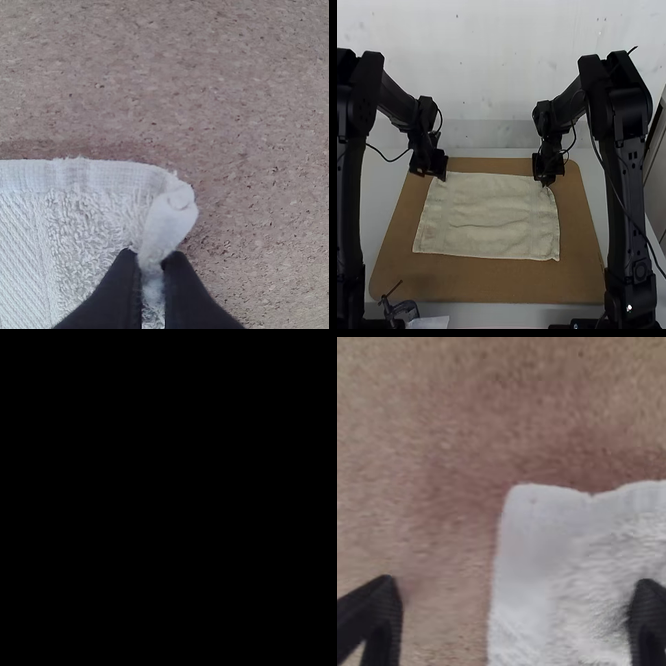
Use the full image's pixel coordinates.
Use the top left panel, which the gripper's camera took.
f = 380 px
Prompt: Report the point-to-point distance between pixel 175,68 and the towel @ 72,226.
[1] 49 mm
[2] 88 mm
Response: [1]

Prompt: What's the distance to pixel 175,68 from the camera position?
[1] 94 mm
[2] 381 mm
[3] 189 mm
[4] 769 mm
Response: [1]

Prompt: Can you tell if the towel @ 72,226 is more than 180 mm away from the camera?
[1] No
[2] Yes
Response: [1]

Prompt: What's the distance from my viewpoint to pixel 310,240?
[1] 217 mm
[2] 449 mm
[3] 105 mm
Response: [3]

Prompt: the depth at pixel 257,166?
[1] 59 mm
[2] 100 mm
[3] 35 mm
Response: [2]

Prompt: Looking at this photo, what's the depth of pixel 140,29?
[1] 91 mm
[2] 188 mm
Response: [1]

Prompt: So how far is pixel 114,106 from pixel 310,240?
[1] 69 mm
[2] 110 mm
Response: [1]

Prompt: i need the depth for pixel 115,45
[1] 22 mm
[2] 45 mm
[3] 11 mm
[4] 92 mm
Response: [4]

